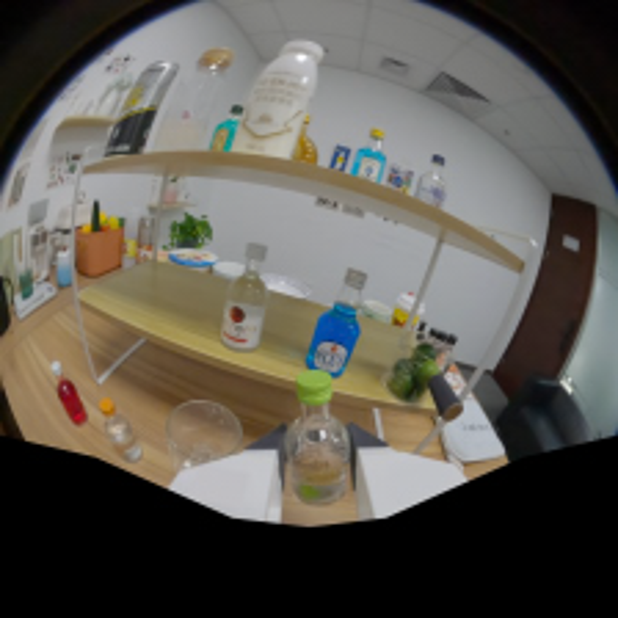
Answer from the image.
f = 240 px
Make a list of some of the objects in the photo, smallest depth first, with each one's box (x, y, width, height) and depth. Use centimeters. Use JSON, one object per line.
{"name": "clear bottle with grey cap", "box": [221, 243, 47, 107], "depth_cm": 19.8}
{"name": "clear glass bowl", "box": [166, 400, 77, 72], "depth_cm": 19.9}
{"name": "blue glass bottle", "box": [306, 268, 61, 110], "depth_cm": 20.1}
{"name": "blue glass bottle", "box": [350, 127, 36, 55], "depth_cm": 23.1}
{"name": "blue glass bottle", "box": [210, 105, 33, 47], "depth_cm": 23.1}
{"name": "white bottle", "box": [414, 154, 33, 53], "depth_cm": 23.5}
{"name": "wooden two-tier shelf", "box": [77, 152, 447, 262], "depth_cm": 25.5}

